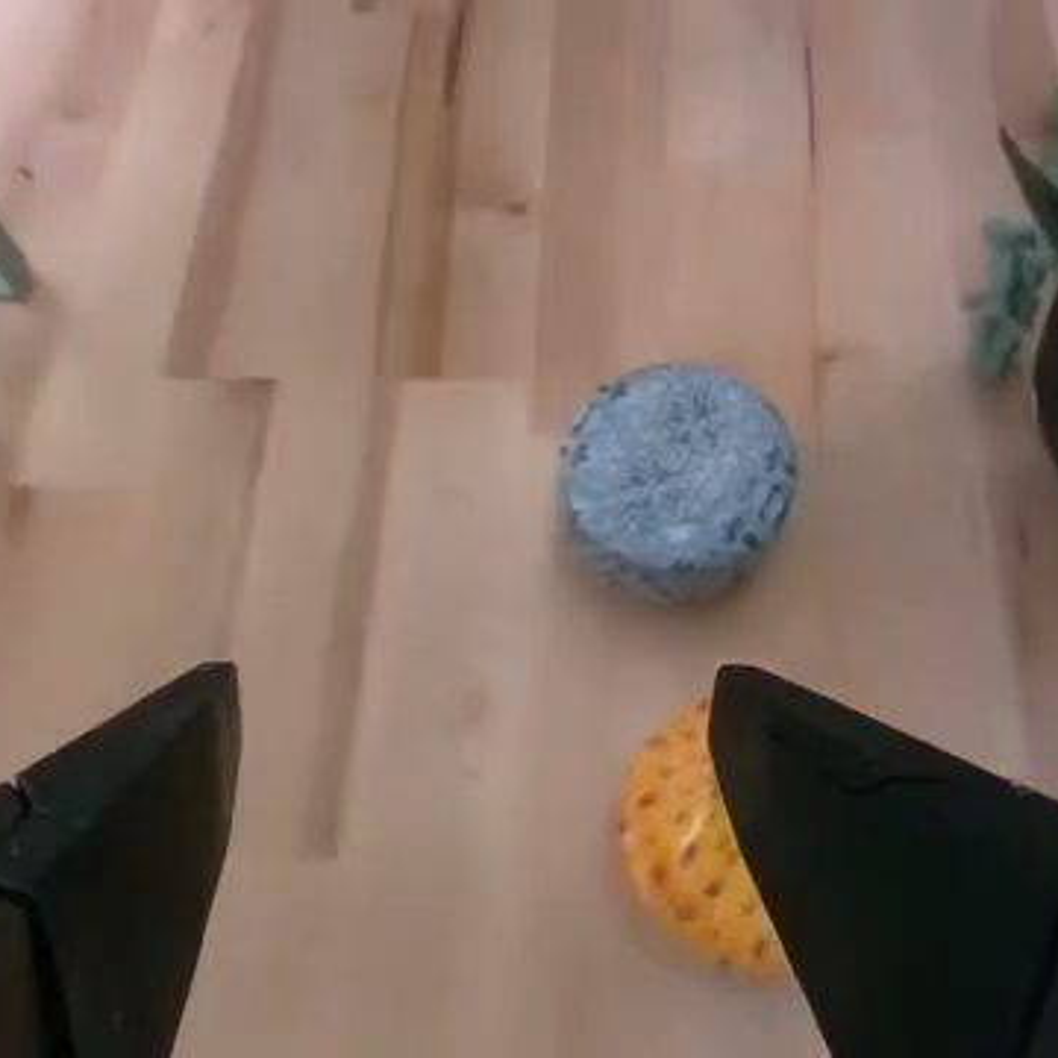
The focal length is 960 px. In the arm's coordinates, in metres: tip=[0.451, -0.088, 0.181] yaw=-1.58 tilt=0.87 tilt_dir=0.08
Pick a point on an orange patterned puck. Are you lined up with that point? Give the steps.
Orange patterned puck: pixel (689, 871)
Spot straight below the gripper: (507, 920)
Gap right in the image ≈ 0.043 m
Gap up in the image ≈ 0.004 m
Image right, in the arm's axes = (cos(yaw), sin(yaw)) = (cos(-1.58), sin(-1.58)) = (-0.009, -1.000)
Image up, in the arm's axes = (-sin(yaw), cos(yaw)) = (1.000, -0.009)
Move = gap right · image right + gap up · image up = 0.043 · (-0.009, -1.000) + 0.004 · (1.000, -0.009) = (0.004, -0.043) m
Target = tip + move = (0.451, -0.088) + (0.004, -0.043) = (0.455, -0.131) m
Length of the move = √(0.004² + (-0.043)²) = 0.043 m
Lined up (within 0.02 m)? 0.043 ≥ 0.02, so no
